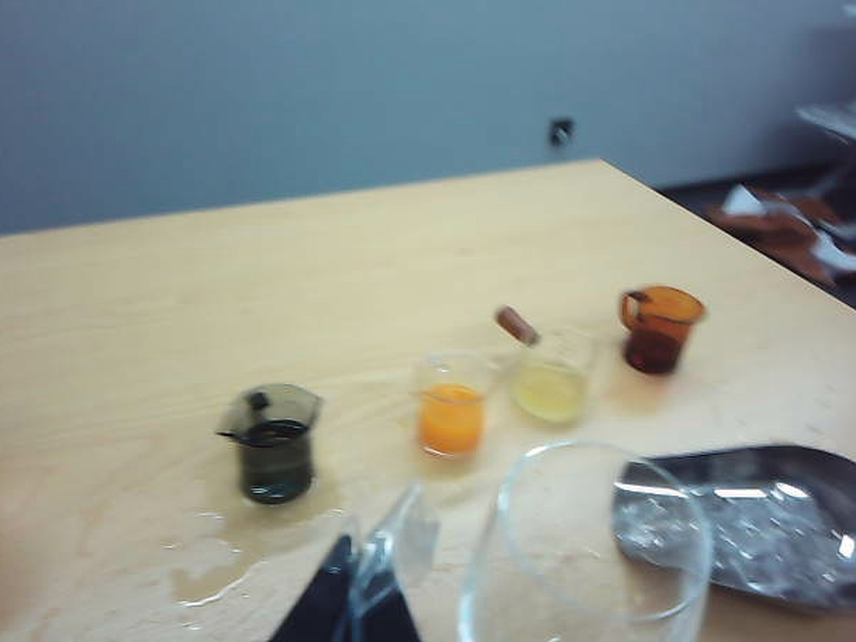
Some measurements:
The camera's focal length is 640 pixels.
[request] Before grasping the ice scoop at (746, 523), does the gripper need to go left? Answer yes or no.
[reply] no
[request] Project the fingertip-to-ice scoop at (746, 523) vector onto the approach axis: how long is it? Roughly is fine. Spell it out.
[reply] two hundred twenty-four millimetres
